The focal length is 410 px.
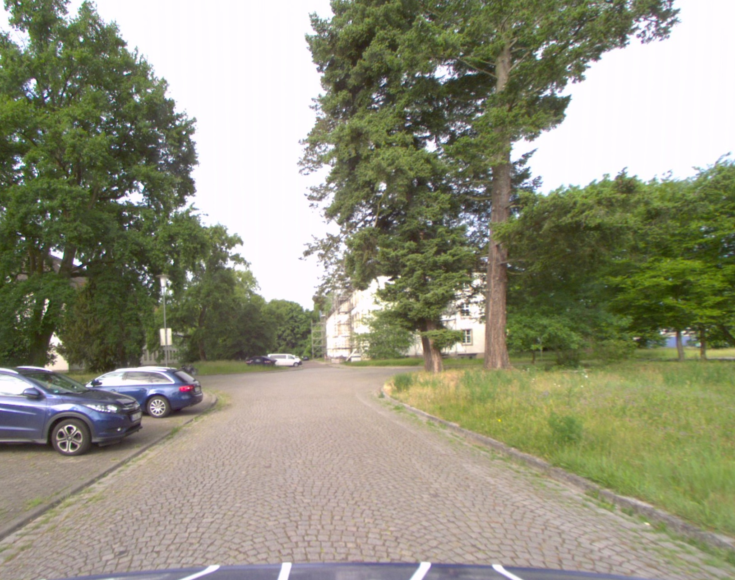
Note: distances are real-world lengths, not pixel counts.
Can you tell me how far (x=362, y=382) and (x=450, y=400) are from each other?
1199 centimetres

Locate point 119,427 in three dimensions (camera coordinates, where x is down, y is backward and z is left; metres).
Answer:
(2.39, -6.40, 4.43)

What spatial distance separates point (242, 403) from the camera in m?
14.6

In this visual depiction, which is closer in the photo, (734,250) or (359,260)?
(359,260)

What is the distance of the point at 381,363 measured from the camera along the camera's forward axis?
4532 centimetres

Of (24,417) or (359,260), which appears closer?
(24,417)

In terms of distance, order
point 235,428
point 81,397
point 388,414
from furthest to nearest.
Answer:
1. point 388,414
2. point 235,428
3. point 81,397

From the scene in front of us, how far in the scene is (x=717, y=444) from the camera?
21.0 ft

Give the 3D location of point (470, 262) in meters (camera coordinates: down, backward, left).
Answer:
(-1.14, -20.75, -4.50)

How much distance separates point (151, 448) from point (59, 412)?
193 centimetres

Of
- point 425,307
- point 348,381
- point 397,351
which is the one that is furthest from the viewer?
point 397,351

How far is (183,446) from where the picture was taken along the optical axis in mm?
7470

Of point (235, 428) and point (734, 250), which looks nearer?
point (235, 428)

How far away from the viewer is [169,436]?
834cm

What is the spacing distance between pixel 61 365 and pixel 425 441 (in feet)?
187

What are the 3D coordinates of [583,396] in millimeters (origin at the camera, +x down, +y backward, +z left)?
(2696, -11088, -5195)

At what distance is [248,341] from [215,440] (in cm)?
6643

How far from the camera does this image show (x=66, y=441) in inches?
232

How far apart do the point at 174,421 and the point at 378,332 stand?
37.3 m

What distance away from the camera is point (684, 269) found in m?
24.9

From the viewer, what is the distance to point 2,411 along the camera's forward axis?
5.74 m

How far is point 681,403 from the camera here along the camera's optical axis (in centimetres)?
858

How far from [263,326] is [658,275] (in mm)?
58076
